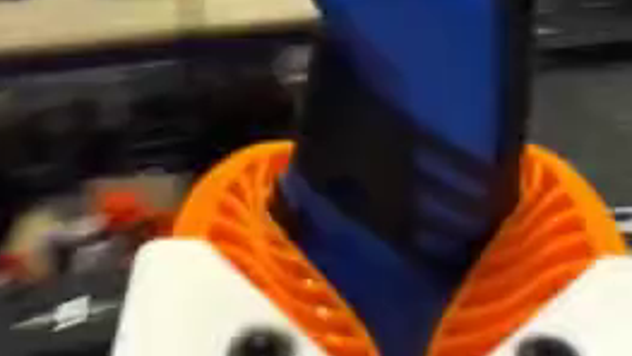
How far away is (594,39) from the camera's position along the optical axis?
4.087 metres

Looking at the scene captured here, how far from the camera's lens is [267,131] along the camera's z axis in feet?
8.405

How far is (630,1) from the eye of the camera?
4465 millimetres

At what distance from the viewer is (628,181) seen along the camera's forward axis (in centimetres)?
307.1

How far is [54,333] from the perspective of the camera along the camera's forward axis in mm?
861
